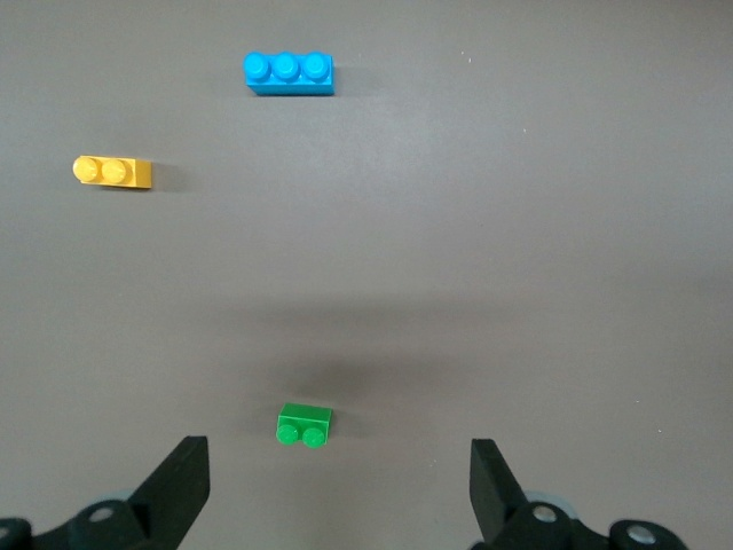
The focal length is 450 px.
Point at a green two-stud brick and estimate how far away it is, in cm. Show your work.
Position in the image: (305, 425)
Edges: (277, 422), (329, 429)
Size in pixels = sqrt((329 - 277)^2 + (429 - 422)^2) = 52 px
Real size: about 6.4 cm
Distance from the camera = focal length * real size / size in pixels = 450 * 6.4 / 52 = 55.4 cm
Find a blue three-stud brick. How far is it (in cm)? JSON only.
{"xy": [289, 73], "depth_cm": 46.7}
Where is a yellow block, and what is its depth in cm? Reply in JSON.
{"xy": [112, 171], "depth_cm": 48.5}
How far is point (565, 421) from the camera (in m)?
0.58
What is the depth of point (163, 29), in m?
0.51
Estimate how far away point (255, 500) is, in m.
0.60
